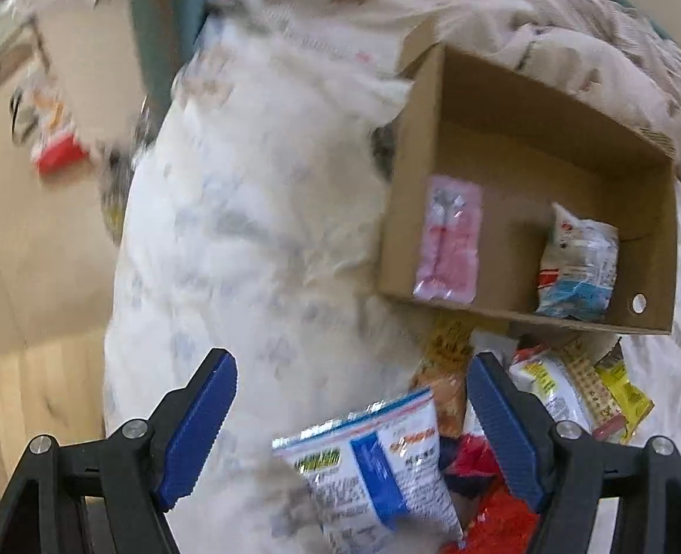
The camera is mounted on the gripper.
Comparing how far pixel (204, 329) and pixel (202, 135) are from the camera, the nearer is pixel (204, 329).
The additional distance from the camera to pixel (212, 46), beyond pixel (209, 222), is 11.9 cm.
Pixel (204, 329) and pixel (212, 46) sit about 41.0 cm from each other.
